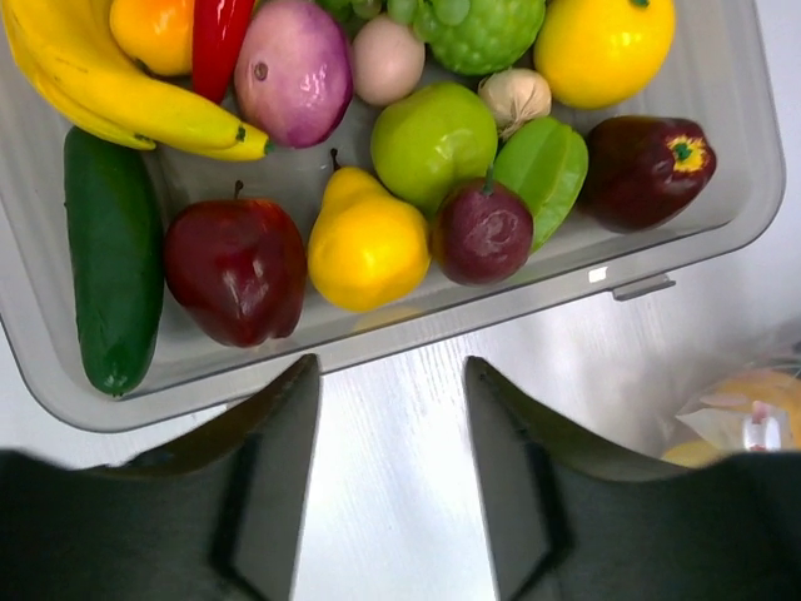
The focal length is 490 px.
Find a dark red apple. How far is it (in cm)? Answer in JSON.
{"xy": [234, 253], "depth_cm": 26.0}
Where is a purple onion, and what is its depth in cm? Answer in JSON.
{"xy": [293, 75], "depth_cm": 26.4}
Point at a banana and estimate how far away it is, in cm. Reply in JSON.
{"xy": [68, 38], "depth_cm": 24.1}
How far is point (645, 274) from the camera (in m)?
0.269
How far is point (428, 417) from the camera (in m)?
0.351
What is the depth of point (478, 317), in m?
0.264
